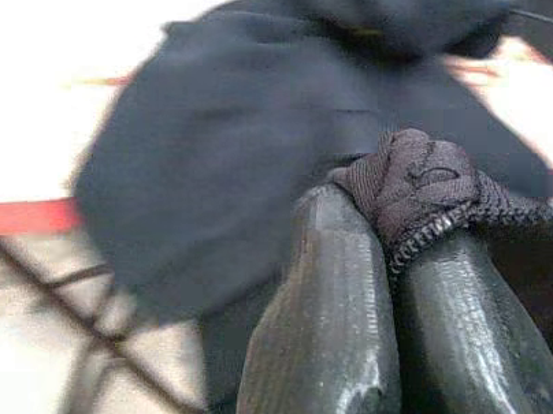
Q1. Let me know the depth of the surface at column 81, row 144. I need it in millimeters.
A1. 341 millimeters

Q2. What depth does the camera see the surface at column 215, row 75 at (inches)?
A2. 12.6 inches

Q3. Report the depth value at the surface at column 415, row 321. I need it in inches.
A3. 2.5 inches

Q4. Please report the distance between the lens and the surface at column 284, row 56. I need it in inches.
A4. 13.3 inches

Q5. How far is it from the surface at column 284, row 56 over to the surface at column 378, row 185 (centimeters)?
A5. 26.7 centimeters

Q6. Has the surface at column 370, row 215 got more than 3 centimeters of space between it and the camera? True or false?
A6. true

